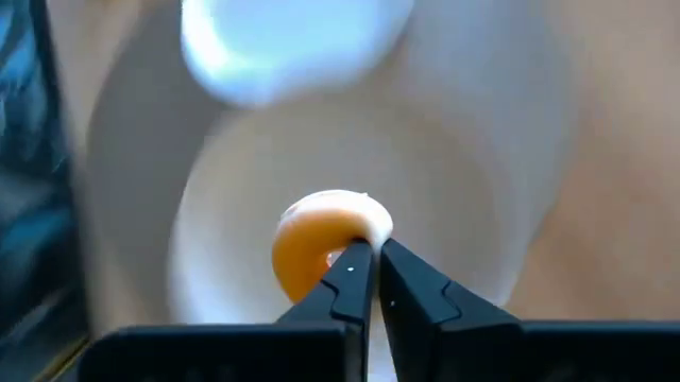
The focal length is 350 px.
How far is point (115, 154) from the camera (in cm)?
30.9
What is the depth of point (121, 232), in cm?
27.9
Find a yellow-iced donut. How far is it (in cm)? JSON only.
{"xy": [336, 216], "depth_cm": 10.5}
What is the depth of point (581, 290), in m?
0.19
